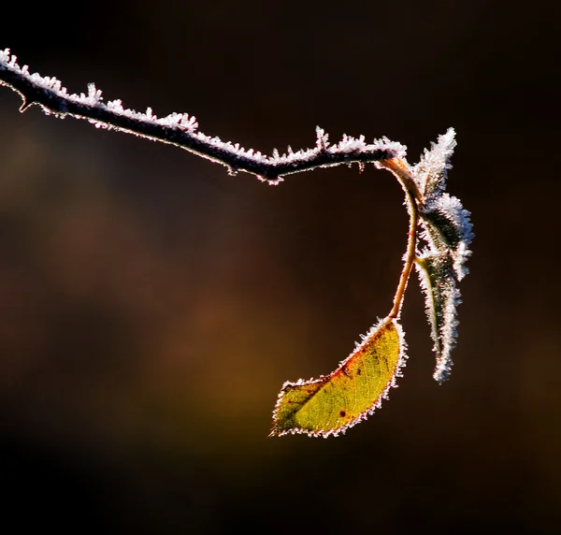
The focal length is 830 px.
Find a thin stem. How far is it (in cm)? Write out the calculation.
Location: (411, 233)
Endpoints: (398, 315), (402, 160)
Apparent span = sqrt((402 - 398)^2 + (315 - 160)^2) = 155 px
Actual span: about 3.1 cm
Distance from the camera = focal length * actual span / apparent span = 830 * 3.1 / 155 = 16.6 cm
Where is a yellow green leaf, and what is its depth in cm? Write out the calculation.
Location: (343, 387)
Endpoints: (270, 435), (404, 342)
Apparent span = sqrt((404 - 270)^2 + (435 - 342)^2) = 163 px
Actual span: about 3.5 cm
Distance from the camera = focal length * actual span / apparent span = 830 * 3.5 / 163 = 17.8 cm
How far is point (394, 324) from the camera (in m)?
0.18
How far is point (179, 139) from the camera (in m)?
0.15
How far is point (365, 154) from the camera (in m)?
0.16
